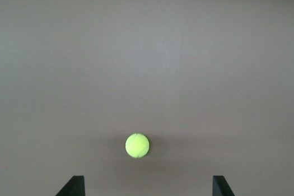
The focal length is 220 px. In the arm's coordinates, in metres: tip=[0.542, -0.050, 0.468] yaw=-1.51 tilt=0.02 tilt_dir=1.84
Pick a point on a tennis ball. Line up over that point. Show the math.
Tennis ball: pixel (137, 145)
Going straight down, the gripper lands at: (162, 103)
Error right in the picture ≈ -0.070 m
Error up in the picture ≈ -0.107 m
Picture right, in the arm's axes = (cos(yaw), sin(yaw)) = (cos(-1.51), sin(-1.51)) = (0.061, -0.998)
Picture up, in the arm's axes = (-sin(yaw), cos(yaw)) = (0.998, 0.061)
Move = error right * picture right + error up * picture up = -0.070 * (0.061, -0.998) + (-0.107) * (0.998, 0.061) = (-0.111, 0.063) m
Goal = tip + move = (0.542, -0.050) + (-0.111, 0.063) = (0.431, 0.013) m
Distance to move = sqrt((-0.111)^2 + 0.063^2) = 0.128 m
Lined up before the move (within 0.02 m)? 0.128 >= 0.02, so no
